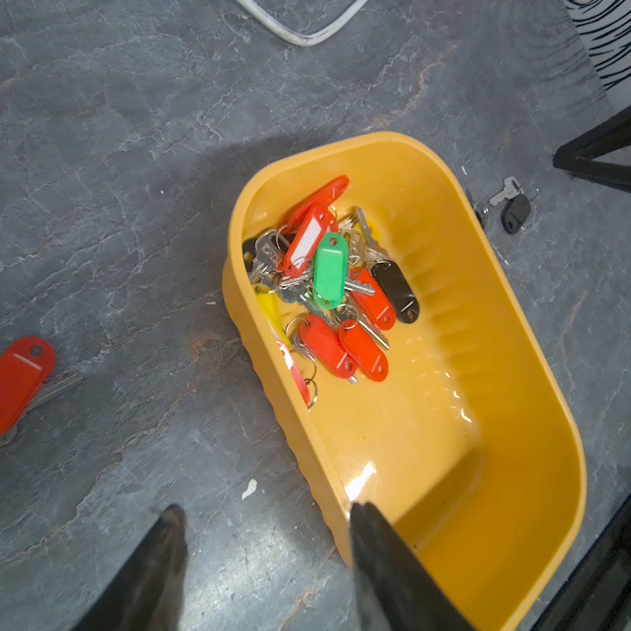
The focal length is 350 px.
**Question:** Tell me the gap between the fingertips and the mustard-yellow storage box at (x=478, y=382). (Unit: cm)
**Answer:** 22.0 centimetres

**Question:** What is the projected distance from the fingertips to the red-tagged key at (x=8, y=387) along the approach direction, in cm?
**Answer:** 7.5 centimetres

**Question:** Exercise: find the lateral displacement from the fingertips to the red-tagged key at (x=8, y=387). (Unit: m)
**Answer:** left: 0.125 metres

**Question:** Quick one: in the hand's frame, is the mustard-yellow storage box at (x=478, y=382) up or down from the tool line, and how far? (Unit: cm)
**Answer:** down: 6.5 centimetres

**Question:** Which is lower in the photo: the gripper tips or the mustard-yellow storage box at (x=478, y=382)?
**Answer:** the gripper tips

